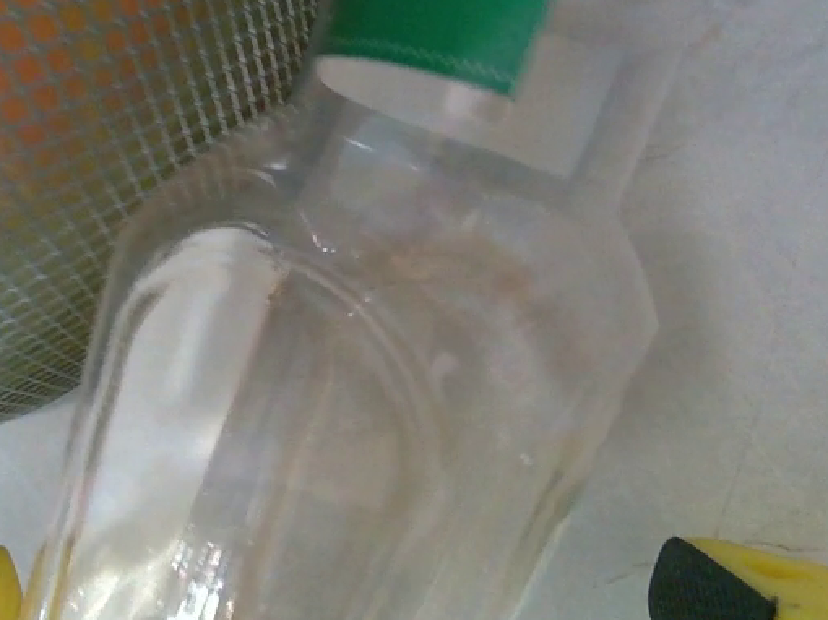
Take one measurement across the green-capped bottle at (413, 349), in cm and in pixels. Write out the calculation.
True size ≈ 7.9 cm
Endpoints: (112, 269), (619, 404)
Apparent size = √((619 - 112)² + (404 - 269)²) = 525 px
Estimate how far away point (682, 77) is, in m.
0.095
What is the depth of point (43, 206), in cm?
7.1
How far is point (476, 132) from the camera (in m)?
0.108
